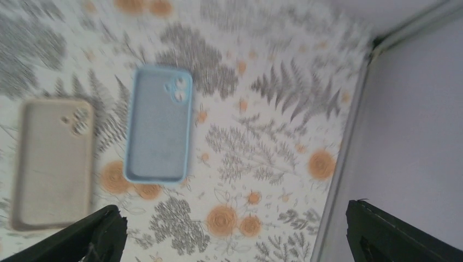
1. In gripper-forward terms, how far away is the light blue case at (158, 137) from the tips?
202 millimetres
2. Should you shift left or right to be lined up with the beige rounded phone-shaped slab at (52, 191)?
left
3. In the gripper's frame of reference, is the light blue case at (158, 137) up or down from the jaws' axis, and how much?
down 66 millimetres
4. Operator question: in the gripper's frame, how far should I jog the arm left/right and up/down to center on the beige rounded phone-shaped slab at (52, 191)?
left 217 millimetres / down 106 millimetres
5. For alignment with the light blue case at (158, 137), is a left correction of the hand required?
yes
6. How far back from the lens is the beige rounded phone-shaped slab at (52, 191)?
272 millimetres
